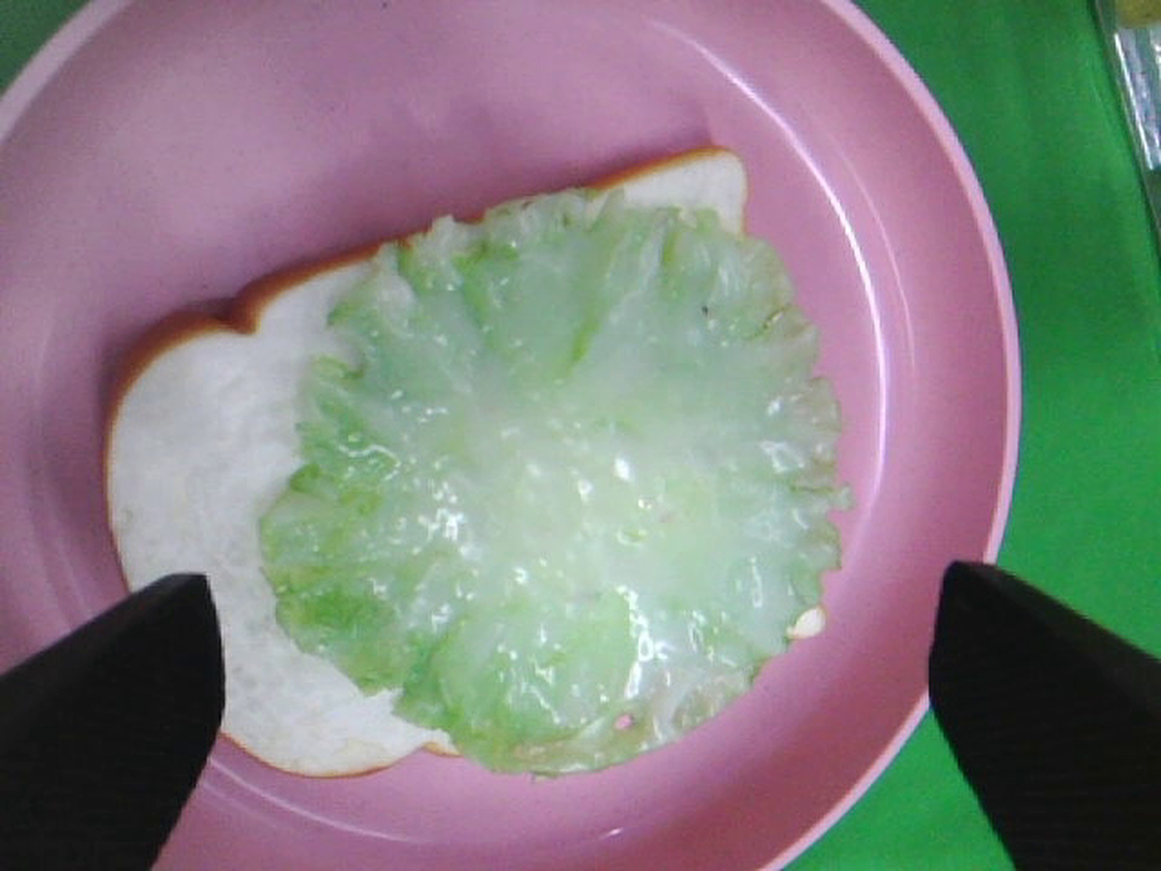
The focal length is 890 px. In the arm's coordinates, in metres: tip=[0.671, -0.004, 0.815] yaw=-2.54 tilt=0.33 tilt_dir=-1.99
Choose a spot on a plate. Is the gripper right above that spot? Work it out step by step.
Plate: pixel (195, 146)
Spot straight below the gripper: (494, 511)
Error right in the picture ≈ -0.050 m
Error up in the picture ≈ 0.066 m
Picture right, in the arm's axes = (cos(yaw), sin(yaw)) = (cos(-2.54), sin(-2.54)) = (-0.824, -0.566)
Picture up, in the arm's axes = (-sin(yaw), cos(yaw)) = (0.566, -0.824)
Move = error right × picture right + error up × picture up = -0.050 × (-0.824, -0.566) + 0.066 × (0.566, -0.824) = (0.079, -0.026) m
Goal = tip + move = (0.671, -0.004) + (0.079, -0.026) = (0.750, -0.030) m
Distance to move = √(0.079² + (-0.026)²) = 0.083 m
Lined up (within 0.02 m)? 0.083 ≥ 0.02, so no
